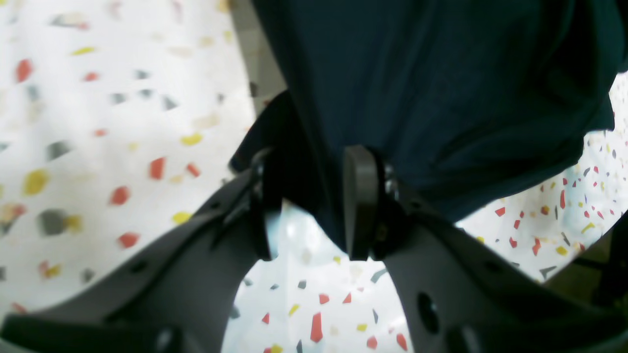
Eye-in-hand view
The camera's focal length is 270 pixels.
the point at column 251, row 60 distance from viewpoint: 18cm
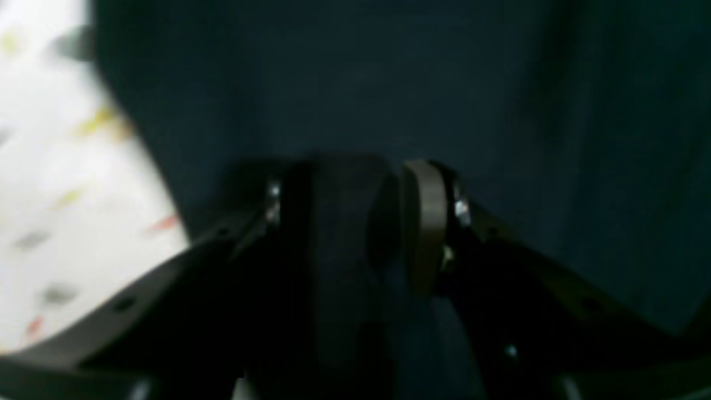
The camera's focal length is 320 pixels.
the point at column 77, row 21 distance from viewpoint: 10cm
